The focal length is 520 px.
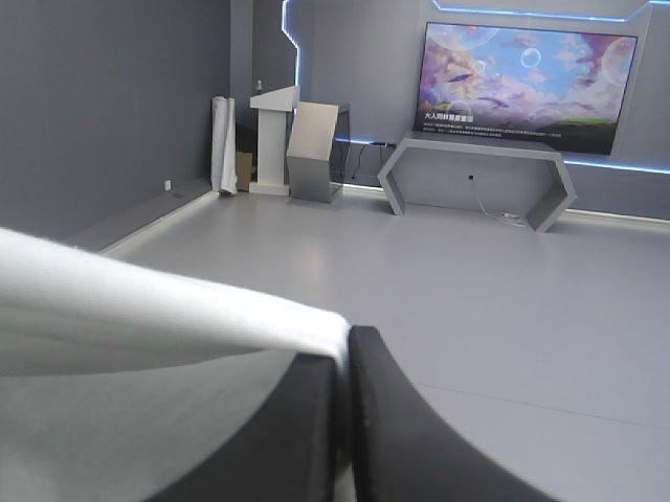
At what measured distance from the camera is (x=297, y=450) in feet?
0.234

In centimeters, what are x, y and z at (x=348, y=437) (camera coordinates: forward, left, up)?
(11.3, -0.3, -4.6)

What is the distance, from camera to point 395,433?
76 millimetres

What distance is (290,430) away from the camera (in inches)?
3.03

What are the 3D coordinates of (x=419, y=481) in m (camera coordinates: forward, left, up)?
(0.063, -0.010, -0.031)

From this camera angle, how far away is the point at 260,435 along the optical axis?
7.5 centimetres

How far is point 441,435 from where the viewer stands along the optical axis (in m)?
0.075

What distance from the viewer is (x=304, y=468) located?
67mm

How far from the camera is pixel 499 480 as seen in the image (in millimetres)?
63

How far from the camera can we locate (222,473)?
0.065 m

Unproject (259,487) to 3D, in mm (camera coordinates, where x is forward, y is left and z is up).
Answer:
(61, 9, -31)

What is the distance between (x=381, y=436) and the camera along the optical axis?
75 mm
